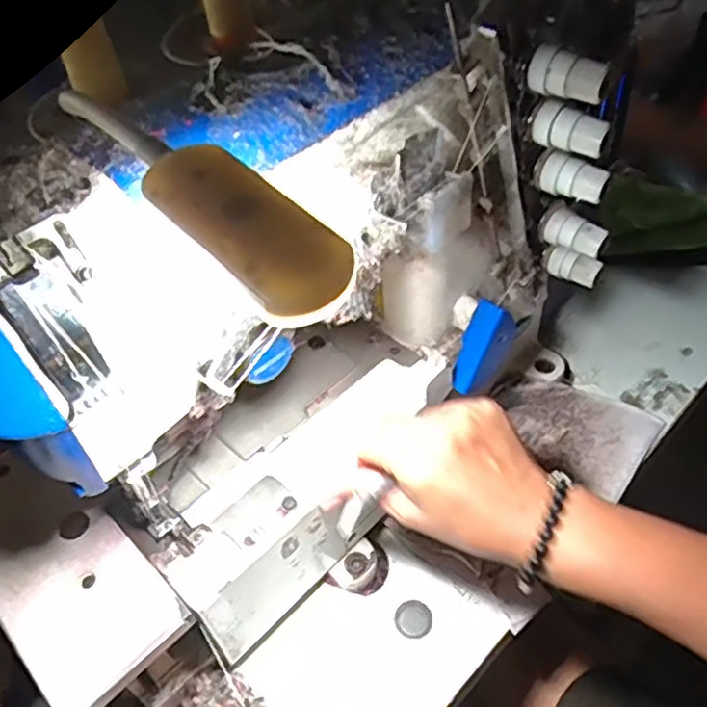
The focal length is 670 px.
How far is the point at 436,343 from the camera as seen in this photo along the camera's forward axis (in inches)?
18.44

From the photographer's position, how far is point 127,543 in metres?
0.389

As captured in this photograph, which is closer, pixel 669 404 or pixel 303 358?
pixel 303 358

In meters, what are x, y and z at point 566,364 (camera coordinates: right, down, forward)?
(0.186, 0.010, 0.580)

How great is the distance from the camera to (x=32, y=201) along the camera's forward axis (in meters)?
0.247

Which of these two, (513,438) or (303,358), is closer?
(513,438)

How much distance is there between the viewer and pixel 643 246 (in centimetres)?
66.3

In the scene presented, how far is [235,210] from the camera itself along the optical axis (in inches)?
7.88

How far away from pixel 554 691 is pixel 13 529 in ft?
1.336

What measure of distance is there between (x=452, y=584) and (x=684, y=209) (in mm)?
466

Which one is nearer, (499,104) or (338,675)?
(499,104)

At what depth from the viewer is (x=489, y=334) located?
0.444 m

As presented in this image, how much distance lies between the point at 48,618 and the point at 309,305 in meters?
0.279

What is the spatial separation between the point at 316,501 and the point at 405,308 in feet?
0.473

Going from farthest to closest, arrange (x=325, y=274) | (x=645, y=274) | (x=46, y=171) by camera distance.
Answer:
(x=645, y=274) → (x=46, y=171) → (x=325, y=274)

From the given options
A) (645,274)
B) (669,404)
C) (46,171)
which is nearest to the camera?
(46,171)

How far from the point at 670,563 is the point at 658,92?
1.308 meters

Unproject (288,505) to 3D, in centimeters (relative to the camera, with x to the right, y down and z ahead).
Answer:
(-3.8, 8.9, 39.2)

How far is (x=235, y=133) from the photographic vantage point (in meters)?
0.277

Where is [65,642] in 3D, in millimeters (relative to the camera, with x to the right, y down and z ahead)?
(-153, 154, 353)

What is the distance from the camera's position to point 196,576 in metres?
0.369

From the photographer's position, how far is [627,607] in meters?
0.342

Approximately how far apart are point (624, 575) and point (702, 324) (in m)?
0.347
